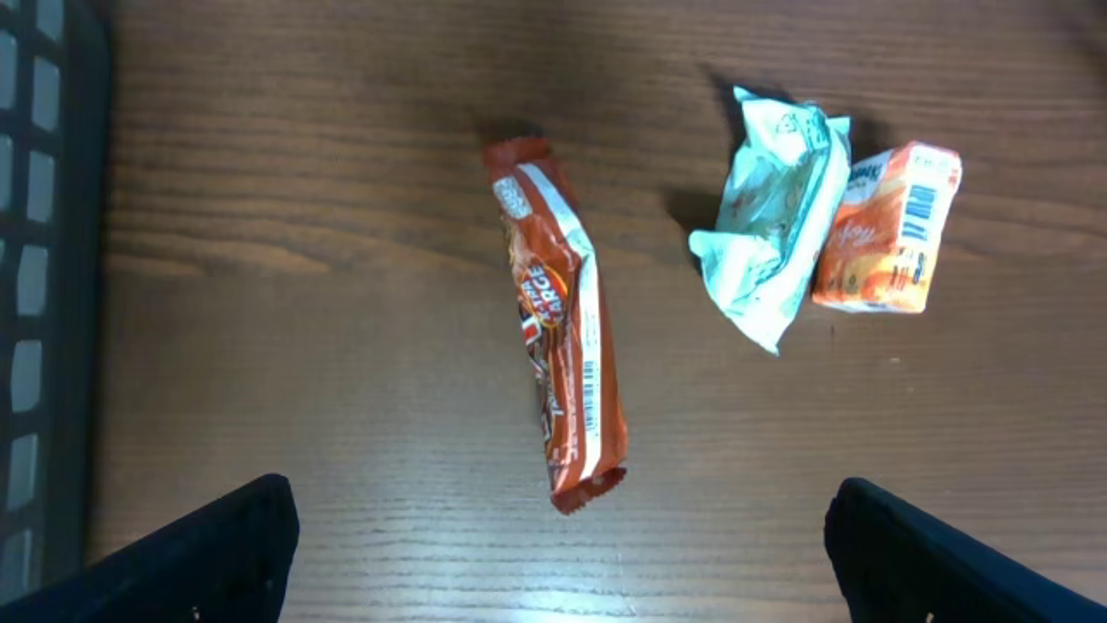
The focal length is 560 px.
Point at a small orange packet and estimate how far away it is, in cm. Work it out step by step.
Location: (874, 276)
Edge pixels: (864, 310), (912, 142)
Apparent size = sqrt((912 - 864)^2 + (310 - 142)^2) = 175 px
True size: about 7.7 cm
Depth = focal length * true size / apparent size = 560 * 7.7 / 175 = 24.6 cm
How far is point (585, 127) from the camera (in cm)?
28.6
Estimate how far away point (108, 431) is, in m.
0.261
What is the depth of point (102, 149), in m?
0.260
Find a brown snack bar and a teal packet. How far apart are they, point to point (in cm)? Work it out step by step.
Brown snack bar: pixel (556, 270), depth: about 25.6 cm
Teal packet: pixel (789, 170), depth: about 25.6 cm
Gap in the image plane: about 11.6 cm
Depth gap = 25.6 - 25.6 = 0.0 cm
Straight-line distance = sqrt(gap in the image plane^2 + depth gap^2) = sqrt(11.6^2 + 0.0^2) = 11.6 cm
